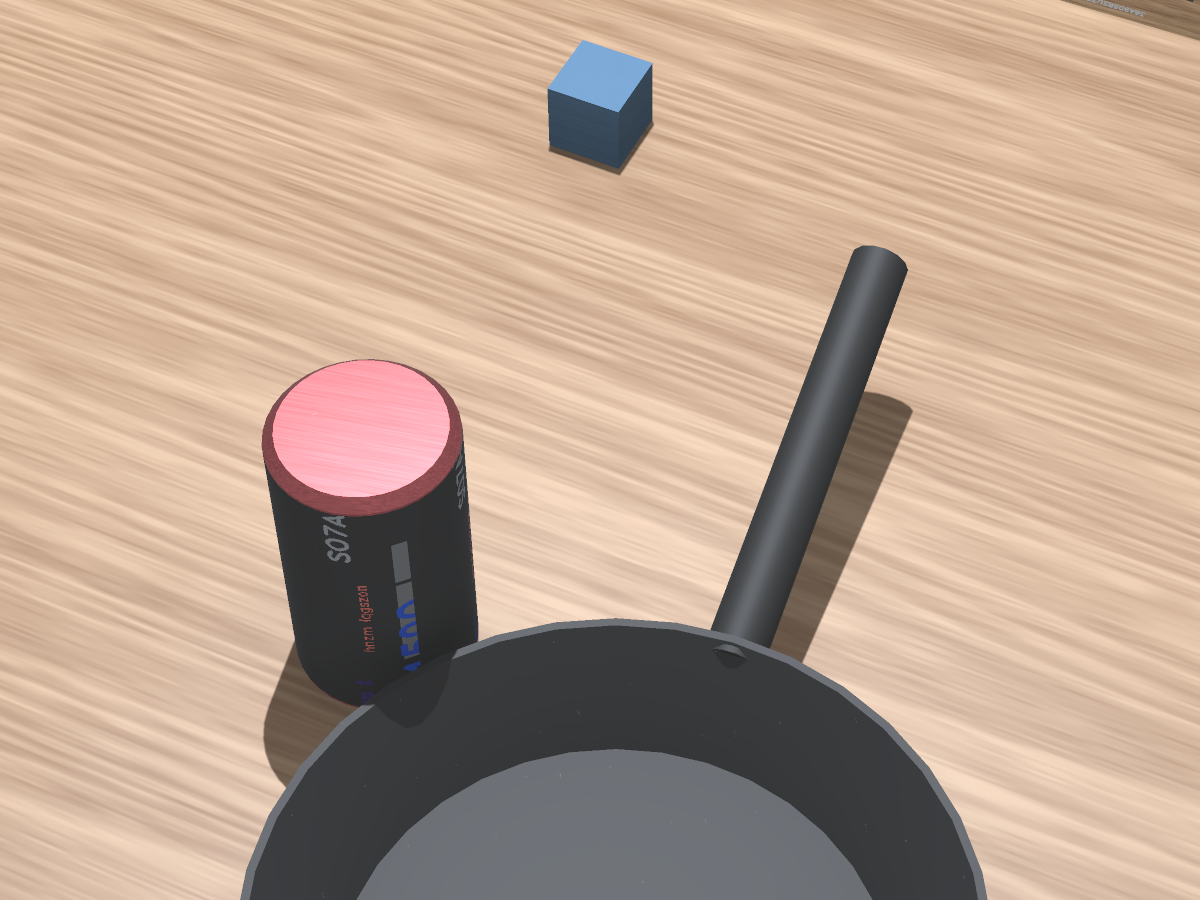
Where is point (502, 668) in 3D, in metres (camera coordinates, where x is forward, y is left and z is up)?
(0.923, 0.033, -0.075)

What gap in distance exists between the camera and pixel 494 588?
989mm

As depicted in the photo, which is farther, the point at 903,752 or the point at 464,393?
the point at 464,393

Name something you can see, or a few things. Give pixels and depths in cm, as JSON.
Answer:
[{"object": "can", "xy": [371, 523], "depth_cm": 86.6}]

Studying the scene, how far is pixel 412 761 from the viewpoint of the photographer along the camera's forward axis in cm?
91.7

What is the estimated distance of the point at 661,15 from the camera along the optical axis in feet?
3.881

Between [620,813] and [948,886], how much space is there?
0.393ft

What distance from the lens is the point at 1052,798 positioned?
930 mm

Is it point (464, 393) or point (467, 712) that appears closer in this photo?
point (467, 712)

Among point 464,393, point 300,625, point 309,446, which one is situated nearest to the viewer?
point 309,446

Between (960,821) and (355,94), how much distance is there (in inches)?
17.74

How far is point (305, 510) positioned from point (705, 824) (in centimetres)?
17.8

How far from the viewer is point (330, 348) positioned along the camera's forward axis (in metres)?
1.063

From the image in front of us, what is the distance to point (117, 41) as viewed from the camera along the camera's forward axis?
3.859 ft

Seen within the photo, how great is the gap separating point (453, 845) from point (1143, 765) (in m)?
0.242

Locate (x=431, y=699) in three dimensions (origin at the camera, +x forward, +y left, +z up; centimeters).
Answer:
(91.5, 5.7, -8.5)

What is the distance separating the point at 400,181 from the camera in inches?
44.12

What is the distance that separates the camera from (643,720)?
935mm
